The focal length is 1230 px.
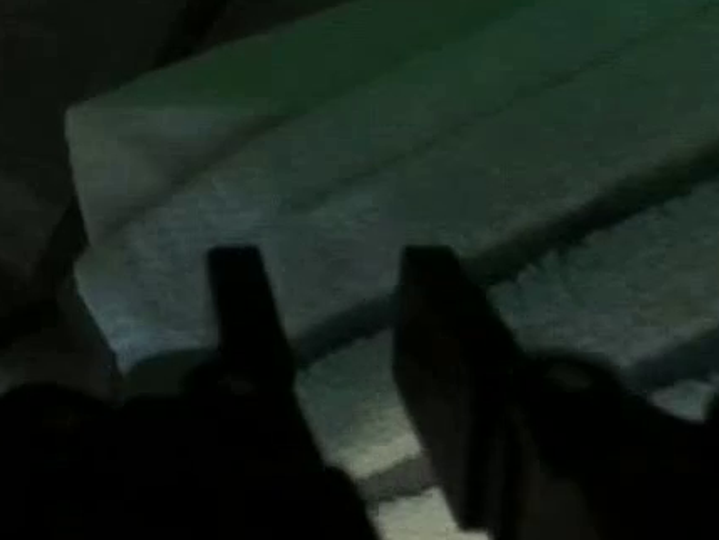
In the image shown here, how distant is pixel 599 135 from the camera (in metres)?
0.198

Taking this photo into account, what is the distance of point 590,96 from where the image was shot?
200 millimetres

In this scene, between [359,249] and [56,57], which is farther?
[56,57]

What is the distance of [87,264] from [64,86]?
9.4 cm

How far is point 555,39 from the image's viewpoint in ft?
0.666

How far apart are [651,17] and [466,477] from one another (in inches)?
3.54

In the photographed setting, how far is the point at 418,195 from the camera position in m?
0.199

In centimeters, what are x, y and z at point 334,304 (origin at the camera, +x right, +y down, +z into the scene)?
(-0.4, 0.5, 20.2)

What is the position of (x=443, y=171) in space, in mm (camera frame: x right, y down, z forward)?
(13, -16, 199)

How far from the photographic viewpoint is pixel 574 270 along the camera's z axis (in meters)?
0.196

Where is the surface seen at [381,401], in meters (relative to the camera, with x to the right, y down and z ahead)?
(0.003, 0.021, 0.201)

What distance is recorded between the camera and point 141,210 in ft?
0.681

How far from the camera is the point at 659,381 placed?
0.648 ft

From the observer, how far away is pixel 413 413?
0.566 ft

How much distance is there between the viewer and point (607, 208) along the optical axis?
0.648ft

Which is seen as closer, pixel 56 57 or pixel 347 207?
pixel 347 207

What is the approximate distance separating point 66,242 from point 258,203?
9.7cm

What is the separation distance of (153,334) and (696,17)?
3.96 inches

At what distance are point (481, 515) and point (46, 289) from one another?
0.165 meters

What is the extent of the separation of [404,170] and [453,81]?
0.055 feet
